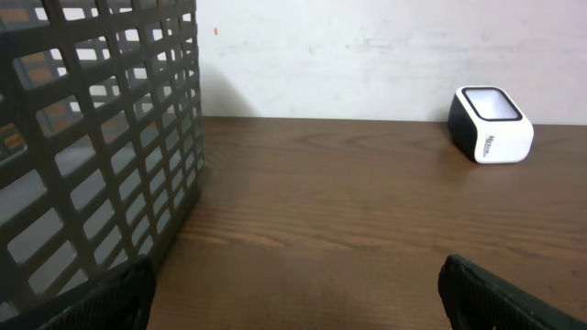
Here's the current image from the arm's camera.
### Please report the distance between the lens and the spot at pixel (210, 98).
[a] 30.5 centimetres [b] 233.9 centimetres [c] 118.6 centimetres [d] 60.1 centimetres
[d] 60.1 centimetres

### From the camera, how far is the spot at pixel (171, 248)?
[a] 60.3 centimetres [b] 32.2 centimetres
[b] 32.2 centimetres

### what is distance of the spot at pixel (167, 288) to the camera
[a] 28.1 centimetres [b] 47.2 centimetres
[a] 28.1 centimetres

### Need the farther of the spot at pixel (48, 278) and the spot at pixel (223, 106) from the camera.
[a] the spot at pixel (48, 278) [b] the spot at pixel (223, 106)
[b] the spot at pixel (223, 106)

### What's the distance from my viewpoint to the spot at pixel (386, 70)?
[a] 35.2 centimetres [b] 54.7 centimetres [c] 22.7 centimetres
[b] 54.7 centimetres

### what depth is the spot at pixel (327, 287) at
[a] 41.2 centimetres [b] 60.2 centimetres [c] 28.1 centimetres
[c] 28.1 centimetres

